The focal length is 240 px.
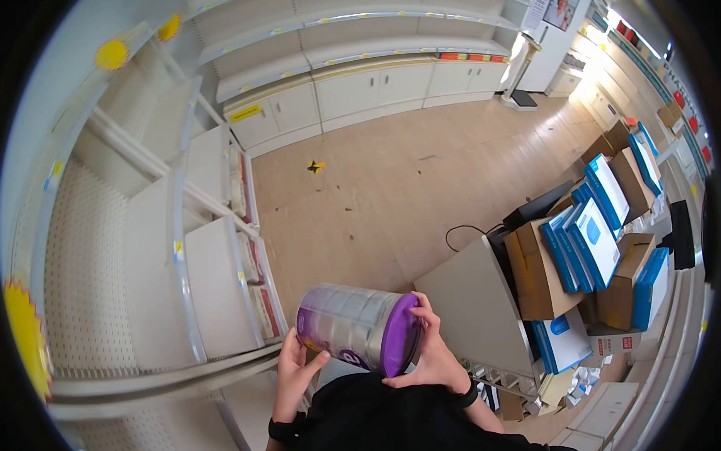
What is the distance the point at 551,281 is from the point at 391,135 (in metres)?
1.674

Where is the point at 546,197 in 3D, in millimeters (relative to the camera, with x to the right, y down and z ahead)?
(667, -102, 656)

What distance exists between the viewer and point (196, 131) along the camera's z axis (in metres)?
1.117

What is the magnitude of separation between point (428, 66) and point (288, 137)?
120.5cm

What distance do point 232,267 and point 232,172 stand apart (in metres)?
0.633

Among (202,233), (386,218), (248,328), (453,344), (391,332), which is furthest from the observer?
(386,218)

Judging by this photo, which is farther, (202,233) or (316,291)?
(202,233)

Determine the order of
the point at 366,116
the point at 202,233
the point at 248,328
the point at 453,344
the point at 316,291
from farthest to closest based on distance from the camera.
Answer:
1. the point at 366,116
2. the point at 453,344
3. the point at 202,233
4. the point at 248,328
5. the point at 316,291

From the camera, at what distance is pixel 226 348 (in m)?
0.744

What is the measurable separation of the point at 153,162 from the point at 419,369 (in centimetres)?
96.2

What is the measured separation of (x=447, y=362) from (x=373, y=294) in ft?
0.487

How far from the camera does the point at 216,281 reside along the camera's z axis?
2.684 ft

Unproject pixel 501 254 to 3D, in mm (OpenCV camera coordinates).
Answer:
(405, 81, 595)

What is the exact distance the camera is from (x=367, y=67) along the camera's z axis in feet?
4.565

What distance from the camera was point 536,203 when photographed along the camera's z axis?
0.636 metres

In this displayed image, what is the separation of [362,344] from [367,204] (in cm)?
130.8

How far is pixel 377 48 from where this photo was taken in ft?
4.145

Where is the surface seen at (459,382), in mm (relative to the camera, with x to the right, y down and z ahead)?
(146, 230, 270)

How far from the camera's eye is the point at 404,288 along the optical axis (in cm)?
136.6

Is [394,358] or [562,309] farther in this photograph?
[562,309]

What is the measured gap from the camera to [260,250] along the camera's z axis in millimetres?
1240

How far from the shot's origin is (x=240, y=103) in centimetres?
122.0

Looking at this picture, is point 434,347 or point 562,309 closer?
point 434,347
